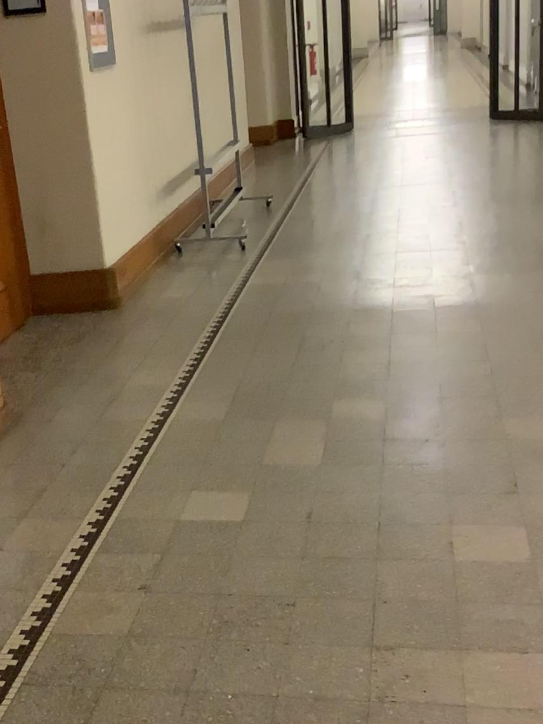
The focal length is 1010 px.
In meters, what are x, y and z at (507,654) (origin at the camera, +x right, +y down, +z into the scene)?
(0.53, 0.66, 2.33)

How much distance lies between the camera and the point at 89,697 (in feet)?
7.45

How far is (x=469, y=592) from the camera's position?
258cm

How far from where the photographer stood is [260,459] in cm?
343

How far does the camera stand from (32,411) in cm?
398

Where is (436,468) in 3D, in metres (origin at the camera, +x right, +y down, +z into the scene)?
(0.52, 0.34, 3.27)

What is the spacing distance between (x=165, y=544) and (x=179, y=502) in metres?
0.27

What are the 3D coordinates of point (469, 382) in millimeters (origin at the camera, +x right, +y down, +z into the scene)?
(756, 80, 3953)

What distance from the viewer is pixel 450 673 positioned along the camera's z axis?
228 cm

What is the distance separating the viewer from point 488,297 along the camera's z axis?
4986 mm

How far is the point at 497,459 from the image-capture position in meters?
3.31

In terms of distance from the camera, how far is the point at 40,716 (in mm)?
2211

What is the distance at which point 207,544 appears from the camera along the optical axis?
2907 millimetres
